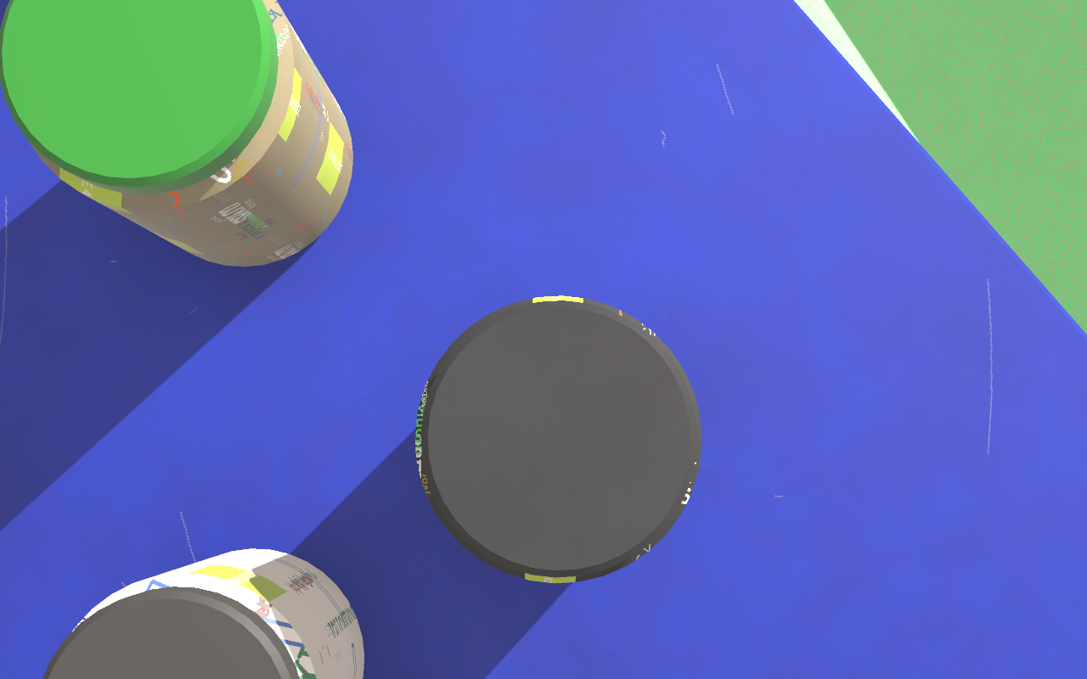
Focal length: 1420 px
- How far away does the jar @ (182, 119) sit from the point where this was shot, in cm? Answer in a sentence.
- The jar @ (182, 119) appears at a camera distance of 37.8 centimetres.
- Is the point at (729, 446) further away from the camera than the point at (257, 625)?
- Yep.
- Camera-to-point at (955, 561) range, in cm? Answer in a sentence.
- The point at (955, 561) has a depth from the camera of 51.7 centimetres.
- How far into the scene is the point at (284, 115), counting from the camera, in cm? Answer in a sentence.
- The point at (284, 115) has a depth from the camera of 39.8 centimetres.
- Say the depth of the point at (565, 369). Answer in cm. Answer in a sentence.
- The photo places the point at (565, 369) at a depth of 37.2 centimetres.
